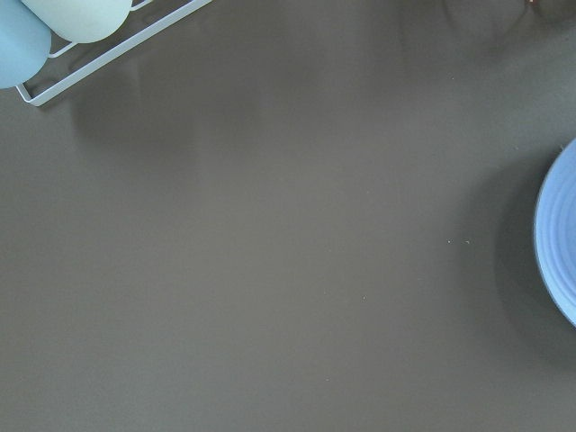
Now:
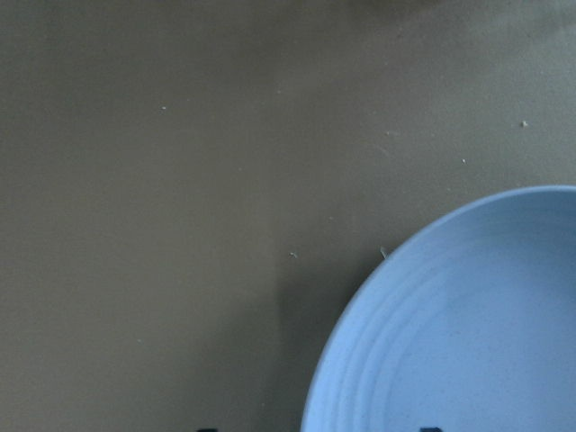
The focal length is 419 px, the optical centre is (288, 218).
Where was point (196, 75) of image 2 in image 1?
[468, 62]
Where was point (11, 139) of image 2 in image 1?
[386, 95]
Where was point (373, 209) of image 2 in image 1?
[556, 125]
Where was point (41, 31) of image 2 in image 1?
[399, 46]
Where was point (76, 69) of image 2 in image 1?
[414, 62]
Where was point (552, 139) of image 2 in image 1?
out of view
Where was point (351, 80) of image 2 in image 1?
[543, 62]
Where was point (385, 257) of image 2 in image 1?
[562, 149]
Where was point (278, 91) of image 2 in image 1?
[507, 68]
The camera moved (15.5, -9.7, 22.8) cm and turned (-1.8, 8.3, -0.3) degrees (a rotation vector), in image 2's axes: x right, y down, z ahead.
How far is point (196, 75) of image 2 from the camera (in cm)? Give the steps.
Match in image 1: (468, 62)
Lens distortion: small
Without the rotation = (468, 62) rotated by (1.8, -8.3, 0.3) degrees = (402, 56)
Parallax in x = 402 − 196 = 206 px
Pixels from centre = 402 − 288 = 114 px
Depth = (focal length × move right − pixels from centre × move ahead) ÷ parallax = (419 × 15.5 − 114 × 22.8) ÷ 206 = (6494.5 − 2599.2) ÷ 206 = 3895.3 ÷ 206 = 18.9 cm
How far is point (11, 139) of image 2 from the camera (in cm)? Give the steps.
Match in image 1: (386, 95)
Lens distortion: small
Without the rotation = (386, 95) rotated by (1.8, -8.3, 0.3) degrees = (325, 84)
Parallax in x = 325 − 11 = 314 px
Pixels from centre = 325 − 288 = 37 px
Depth = (focal length × move right − pixels from centre × move ahead) ÷ parallax = (419 × 15.5 − 37 × 22.8) ÷ 314 = (6494.5 − 843.6) ÷ 314 = 5650.9 ÷ 314 = 18.0 cm
